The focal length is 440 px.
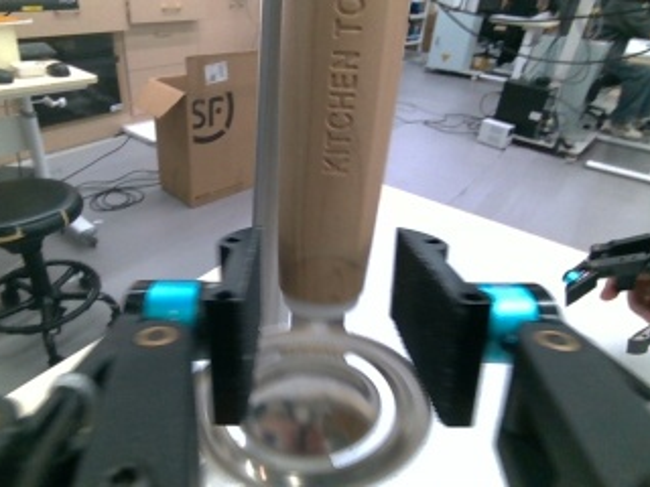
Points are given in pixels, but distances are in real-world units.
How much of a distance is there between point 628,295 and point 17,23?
170.5 cm

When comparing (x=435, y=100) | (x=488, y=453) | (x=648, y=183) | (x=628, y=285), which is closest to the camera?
(x=488, y=453)

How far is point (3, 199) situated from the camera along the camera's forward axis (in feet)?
3.37

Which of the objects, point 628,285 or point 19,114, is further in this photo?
point 19,114

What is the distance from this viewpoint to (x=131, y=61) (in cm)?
259.6

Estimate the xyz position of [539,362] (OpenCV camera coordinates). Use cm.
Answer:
(3.1, 1.7, 6.6)

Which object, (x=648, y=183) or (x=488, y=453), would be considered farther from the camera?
(x=648, y=183)

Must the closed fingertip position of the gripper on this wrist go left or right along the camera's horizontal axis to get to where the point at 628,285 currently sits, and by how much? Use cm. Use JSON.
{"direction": "right", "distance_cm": 31.8}

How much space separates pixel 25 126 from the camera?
1.58 m

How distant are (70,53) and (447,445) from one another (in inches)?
106.76

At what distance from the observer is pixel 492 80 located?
4922 millimetres

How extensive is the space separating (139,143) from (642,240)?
264.4 cm

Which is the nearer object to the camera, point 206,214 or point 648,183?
point 206,214

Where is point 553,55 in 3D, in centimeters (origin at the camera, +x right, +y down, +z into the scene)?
(160.7, -133.1, 325.2)

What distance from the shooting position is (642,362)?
1.707ft

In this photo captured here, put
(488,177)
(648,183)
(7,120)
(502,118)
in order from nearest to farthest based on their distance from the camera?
(7,120) < (488,177) < (648,183) < (502,118)

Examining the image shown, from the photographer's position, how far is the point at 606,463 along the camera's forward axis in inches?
1.96

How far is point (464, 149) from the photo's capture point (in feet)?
10.22

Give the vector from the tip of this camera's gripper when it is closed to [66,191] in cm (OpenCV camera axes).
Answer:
(-68.2, -14.4, 98.8)

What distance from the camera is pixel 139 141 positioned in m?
2.61

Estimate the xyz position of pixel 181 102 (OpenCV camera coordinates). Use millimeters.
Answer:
(-582, -573, 1741)

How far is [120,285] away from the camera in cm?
148.4

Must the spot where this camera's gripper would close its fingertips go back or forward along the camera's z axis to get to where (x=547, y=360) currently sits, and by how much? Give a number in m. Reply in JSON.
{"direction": "back", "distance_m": 0.048}

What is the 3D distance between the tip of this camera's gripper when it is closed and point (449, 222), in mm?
675

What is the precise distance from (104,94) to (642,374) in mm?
2838

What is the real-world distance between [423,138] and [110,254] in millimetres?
2325

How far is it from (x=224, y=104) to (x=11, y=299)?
3.650 feet
